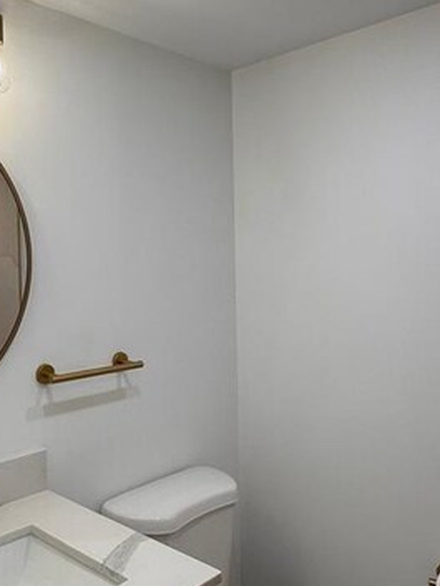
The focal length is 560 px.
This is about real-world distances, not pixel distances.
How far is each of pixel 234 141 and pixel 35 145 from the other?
2.86 ft

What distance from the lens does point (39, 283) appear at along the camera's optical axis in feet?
4.71

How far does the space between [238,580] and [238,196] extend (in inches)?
55.1

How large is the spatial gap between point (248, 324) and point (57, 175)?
93cm

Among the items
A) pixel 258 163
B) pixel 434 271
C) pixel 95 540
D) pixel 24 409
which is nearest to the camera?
pixel 95 540

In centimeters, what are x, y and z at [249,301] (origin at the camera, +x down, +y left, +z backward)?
(3, -9, -208)

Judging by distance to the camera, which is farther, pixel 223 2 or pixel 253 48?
pixel 253 48

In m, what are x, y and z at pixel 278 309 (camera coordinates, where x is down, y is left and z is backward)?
(0.06, -0.18, -2.01)

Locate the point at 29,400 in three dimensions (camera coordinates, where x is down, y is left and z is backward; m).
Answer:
(0.28, 0.51, -1.41)

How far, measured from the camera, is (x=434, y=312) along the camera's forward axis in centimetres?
169

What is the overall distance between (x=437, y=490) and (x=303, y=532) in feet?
1.61

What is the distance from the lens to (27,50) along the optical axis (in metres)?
1.39

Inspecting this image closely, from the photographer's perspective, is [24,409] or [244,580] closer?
[24,409]

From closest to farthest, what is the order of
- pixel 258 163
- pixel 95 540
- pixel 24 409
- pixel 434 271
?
1. pixel 95 540
2. pixel 24 409
3. pixel 434 271
4. pixel 258 163

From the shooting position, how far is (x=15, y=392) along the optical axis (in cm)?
138

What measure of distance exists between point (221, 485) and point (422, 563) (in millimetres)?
601

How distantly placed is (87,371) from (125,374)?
160 millimetres

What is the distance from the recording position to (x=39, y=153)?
4.65ft

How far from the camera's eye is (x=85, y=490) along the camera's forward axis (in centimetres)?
156

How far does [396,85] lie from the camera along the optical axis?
172cm

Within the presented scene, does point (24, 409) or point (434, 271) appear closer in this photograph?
point (24, 409)

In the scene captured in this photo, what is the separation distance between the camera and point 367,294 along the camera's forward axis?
1.81m

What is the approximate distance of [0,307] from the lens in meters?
1.33
